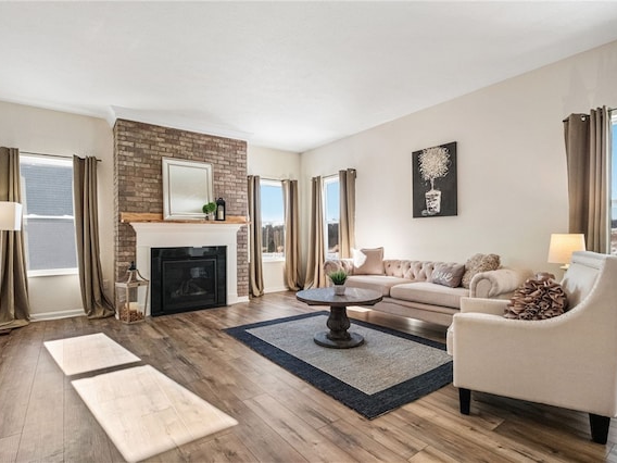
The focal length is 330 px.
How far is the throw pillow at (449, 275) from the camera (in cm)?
405.1
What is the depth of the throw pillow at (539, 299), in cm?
203.1
